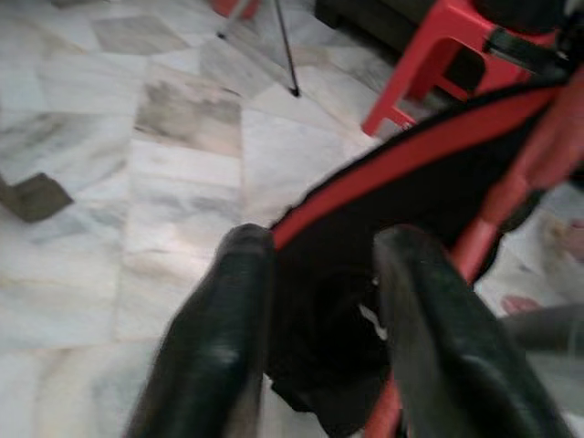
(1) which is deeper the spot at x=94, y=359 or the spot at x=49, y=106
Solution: the spot at x=49, y=106
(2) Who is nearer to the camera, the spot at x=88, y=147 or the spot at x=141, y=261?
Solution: the spot at x=141, y=261
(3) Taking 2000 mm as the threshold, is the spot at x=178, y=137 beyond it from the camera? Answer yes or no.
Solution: no
